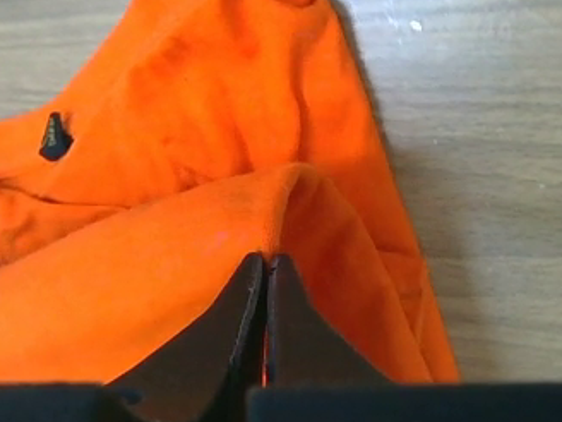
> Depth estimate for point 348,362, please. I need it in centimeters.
8.7 centimeters
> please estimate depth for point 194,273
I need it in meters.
0.162 meters
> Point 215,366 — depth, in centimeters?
8.7 centimeters
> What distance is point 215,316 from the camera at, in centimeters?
10.7 centimeters
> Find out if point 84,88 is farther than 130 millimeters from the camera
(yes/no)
yes
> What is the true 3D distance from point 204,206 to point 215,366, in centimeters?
8.4 centimeters
